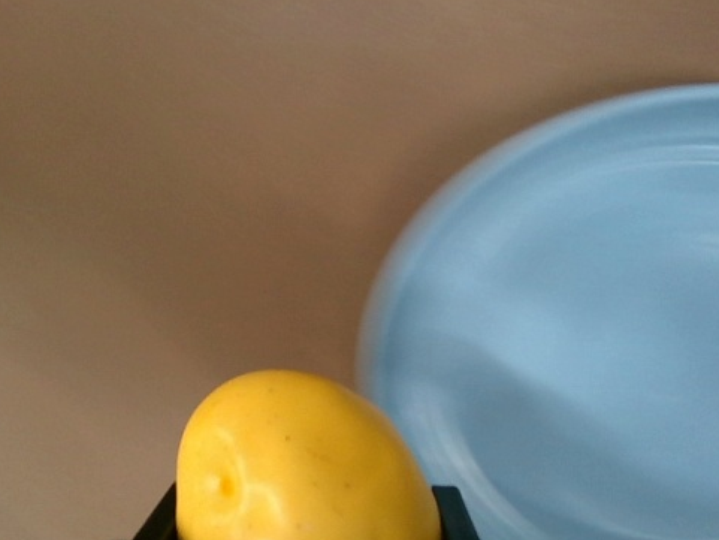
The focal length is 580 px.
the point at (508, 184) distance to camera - 18.5 centimeters
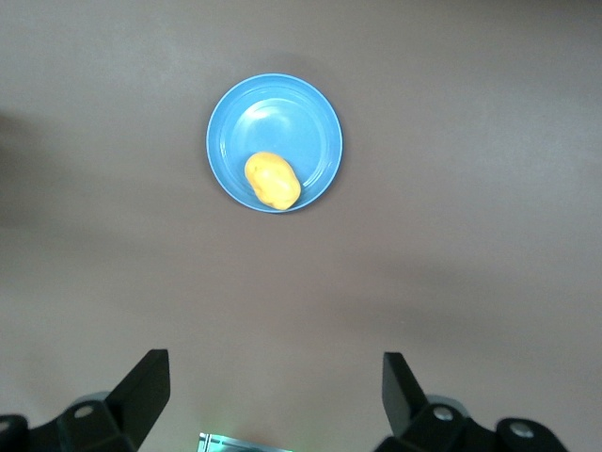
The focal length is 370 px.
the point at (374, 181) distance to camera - 56.3 centimeters
